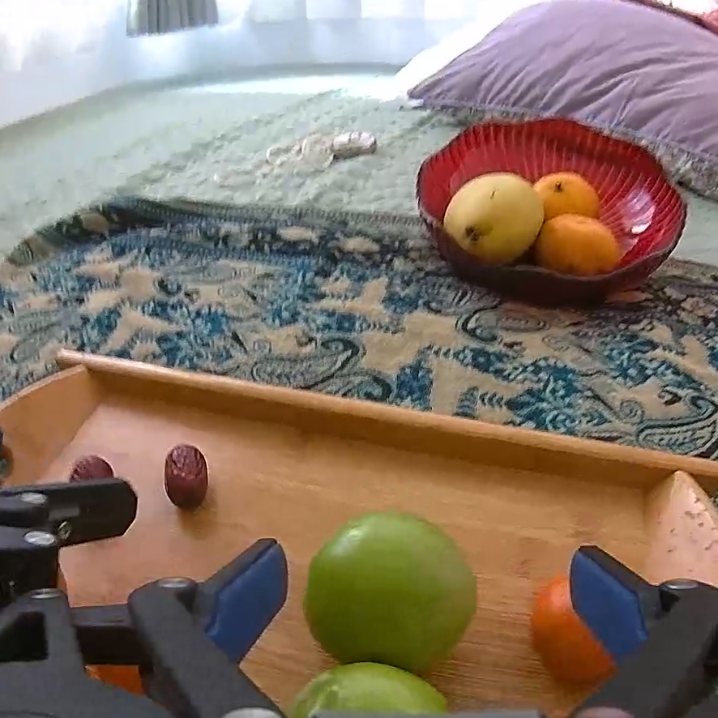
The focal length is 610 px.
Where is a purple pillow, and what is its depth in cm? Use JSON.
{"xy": [638, 72], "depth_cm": 70.4}
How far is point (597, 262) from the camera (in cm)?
42.5
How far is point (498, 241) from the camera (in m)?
0.418
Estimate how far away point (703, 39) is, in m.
0.720
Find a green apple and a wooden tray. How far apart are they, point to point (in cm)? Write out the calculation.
Green apple: pixel (390, 588), depth ≈ 17.6 cm
Wooden tray: pixel (296, 463), depth ≈ 28.0 cm
Difference across the image ≈ 5.8 cm
Depth difference = 28.0 - 17.6 = 10.4 cm
Distance = √(difference across the image² + depth difference²) = √(5.8² + 10.4²) = 11.9 cm
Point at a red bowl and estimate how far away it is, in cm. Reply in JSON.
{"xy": [642, 207], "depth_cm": 45.5}
